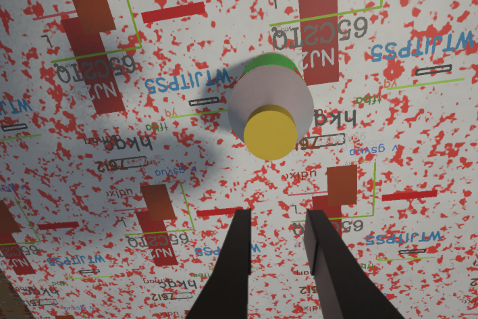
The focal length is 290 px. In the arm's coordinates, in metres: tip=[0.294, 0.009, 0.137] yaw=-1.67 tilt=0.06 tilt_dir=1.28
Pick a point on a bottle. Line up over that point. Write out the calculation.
Bottle: at (271, 119)
Going straight down, the gripper lands at: (275, 151)
Gap right in the image ≈ -0.004 m
Gap up in the image ≈ 0.019 m
Image right, in the arm's axes = (cos(yaw), sin(yaw)) = (cos(-1.67), sin(-1.67)) = (-0.099, -0.995)
Image up, in the arm's axes = (-sin(yaw), cos(yaw)) = (0.995, -0.099)
Move = gap right × image right + gap up × image up = -0.004 × (-0.099, -0.995) + 0.019 × (0.995, -0.099) = (0.019, 0.002) m
Target = tip + move = (0.294, 0.009) + (0.019, 0.002) = (0.313, 0.011) m
Length of the move = √(0.019² + 0.002²) = 0.019 m
Lined up before moving (within 0.02 m)? 0.019 < 0.02, so yes
